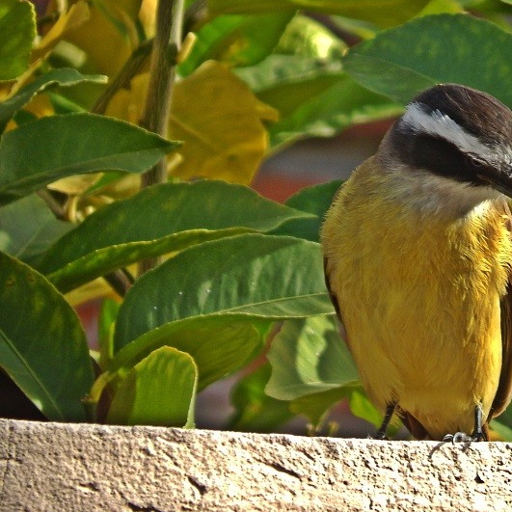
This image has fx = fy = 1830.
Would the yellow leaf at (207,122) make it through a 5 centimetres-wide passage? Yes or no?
Yes.

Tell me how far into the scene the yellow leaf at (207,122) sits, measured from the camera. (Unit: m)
0.576 metres.

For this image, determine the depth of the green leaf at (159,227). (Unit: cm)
52.2 centimetres.

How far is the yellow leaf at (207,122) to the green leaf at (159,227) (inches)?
2.5 inches.

